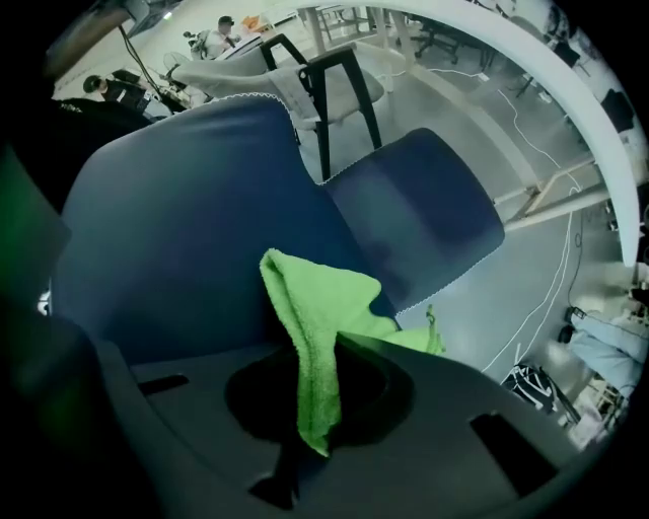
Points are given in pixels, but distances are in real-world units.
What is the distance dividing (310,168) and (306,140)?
0.227 metres

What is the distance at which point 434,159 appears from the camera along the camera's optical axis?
11.62 inches

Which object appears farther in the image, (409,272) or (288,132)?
(409,272)

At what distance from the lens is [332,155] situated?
0.793m

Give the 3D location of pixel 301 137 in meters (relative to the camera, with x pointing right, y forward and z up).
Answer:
(-0.146, 0.840, 0.781)

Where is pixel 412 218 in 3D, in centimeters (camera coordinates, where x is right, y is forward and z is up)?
(19.9, 31.3, 8.8)

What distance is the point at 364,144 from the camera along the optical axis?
747mm

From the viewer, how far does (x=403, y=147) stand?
31.8cm

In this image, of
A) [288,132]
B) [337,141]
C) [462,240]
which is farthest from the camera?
[337,141]

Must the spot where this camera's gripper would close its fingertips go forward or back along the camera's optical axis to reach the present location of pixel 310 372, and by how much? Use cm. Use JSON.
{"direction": "back", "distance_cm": 3.0}

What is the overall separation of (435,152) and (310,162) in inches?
27.80

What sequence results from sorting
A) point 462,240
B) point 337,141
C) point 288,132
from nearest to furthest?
1. point 288,132
2. point 462,240
3. point 337,141

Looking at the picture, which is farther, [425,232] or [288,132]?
[425,232]

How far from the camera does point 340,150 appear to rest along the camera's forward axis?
2.562 ft

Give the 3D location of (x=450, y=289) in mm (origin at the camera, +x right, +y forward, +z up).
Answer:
(664, 659, -169)

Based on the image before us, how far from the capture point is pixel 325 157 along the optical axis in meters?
0.508

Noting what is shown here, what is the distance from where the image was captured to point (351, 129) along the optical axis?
0.767 meters

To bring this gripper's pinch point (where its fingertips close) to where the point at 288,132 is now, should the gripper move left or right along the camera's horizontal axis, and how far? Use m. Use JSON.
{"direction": "left", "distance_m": 0.049}

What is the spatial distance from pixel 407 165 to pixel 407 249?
0.685 feet

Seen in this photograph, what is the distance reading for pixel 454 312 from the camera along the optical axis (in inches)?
25.52

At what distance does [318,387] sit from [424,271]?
0.328m

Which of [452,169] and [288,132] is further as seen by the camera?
[452,169]

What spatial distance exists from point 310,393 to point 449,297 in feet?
2.954

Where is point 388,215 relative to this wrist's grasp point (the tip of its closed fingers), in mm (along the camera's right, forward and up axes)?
(154, 219, 148)

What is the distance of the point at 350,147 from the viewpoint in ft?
2.515

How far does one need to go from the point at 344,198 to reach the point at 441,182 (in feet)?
0.797

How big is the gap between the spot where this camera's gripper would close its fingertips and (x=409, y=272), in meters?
0.286
